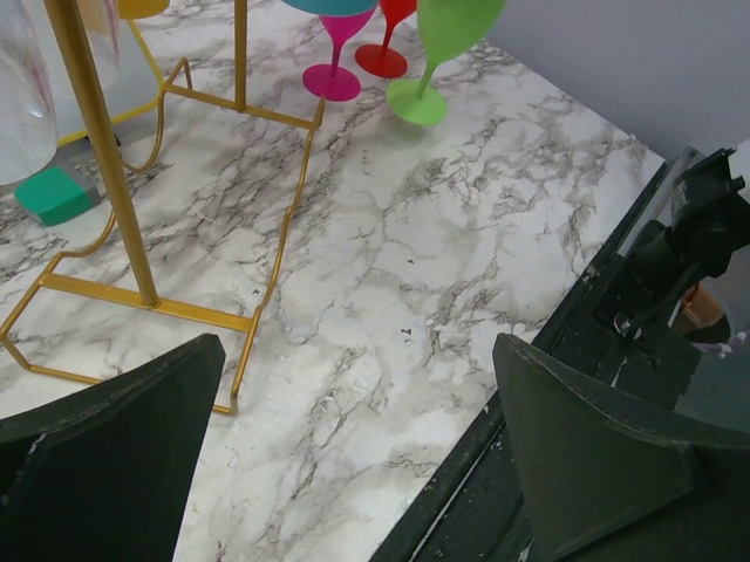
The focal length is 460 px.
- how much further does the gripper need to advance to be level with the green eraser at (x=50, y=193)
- 23 cm
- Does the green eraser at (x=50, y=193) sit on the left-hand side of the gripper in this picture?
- Yes
